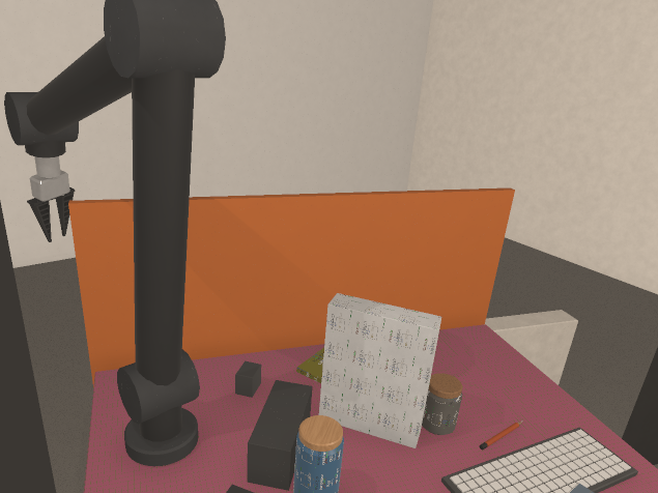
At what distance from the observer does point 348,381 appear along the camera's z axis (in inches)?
39.33

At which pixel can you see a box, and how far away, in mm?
[377, 367], 966 mm

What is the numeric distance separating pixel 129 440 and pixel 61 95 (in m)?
0.602

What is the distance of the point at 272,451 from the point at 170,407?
195 mm

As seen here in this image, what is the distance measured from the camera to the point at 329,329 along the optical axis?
0.975 m

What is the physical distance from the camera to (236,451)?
954mm

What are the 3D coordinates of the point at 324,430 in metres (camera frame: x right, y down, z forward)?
(-0.007, 0.294, 0.817)

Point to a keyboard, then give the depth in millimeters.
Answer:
(535, 480), 927 millimeters

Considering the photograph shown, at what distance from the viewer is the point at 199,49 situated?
62.6cm

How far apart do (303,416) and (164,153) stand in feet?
1.744

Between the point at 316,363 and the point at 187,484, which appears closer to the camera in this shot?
the point at 187,484

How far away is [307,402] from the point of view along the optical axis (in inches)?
38.05

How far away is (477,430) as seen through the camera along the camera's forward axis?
1063 mm

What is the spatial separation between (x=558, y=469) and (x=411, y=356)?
347 mm

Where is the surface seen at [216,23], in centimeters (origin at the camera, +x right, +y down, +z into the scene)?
(-13.5, -26.7, 63.1)

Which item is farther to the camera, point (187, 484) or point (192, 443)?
point (192, 443)

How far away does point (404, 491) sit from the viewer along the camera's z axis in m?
0.898

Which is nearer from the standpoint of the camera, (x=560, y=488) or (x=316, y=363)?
(x=560, y=488)

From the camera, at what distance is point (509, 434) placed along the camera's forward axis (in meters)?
1.060
